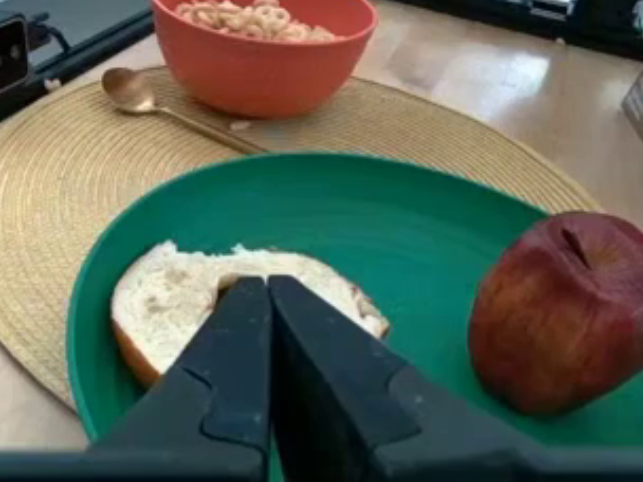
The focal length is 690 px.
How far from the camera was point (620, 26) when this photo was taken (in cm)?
71.8

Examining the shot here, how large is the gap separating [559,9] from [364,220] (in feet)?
1.651

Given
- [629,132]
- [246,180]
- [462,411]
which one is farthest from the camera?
[629,132]

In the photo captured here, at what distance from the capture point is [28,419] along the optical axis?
248mm

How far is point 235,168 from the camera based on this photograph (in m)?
0.344

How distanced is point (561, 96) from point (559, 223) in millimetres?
365

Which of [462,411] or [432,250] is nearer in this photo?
[462,411]

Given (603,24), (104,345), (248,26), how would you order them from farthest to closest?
(603,24) > (248,26) > (104,345)

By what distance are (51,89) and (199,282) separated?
0.269 m

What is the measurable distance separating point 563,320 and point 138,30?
1.408 ft

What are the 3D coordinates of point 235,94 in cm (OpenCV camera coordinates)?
(-5.3, -9.1, 41.7)

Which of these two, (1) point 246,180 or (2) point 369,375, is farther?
(1) point 246,180

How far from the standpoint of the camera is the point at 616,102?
61.2 cm

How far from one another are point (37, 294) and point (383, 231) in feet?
0.577

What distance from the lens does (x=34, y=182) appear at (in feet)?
1.180

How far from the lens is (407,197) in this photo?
1.230 feet

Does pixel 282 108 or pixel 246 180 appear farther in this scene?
pixel 282 108

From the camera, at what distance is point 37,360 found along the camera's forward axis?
0.267 metres

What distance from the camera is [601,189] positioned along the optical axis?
0.481m

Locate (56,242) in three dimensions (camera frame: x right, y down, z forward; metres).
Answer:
(-0.133, 0.001, 0.327)

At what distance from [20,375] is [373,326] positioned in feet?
0.469

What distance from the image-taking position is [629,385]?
306mm

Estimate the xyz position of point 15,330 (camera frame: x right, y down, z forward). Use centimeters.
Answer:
(-13.0, 3.9, 27.7)
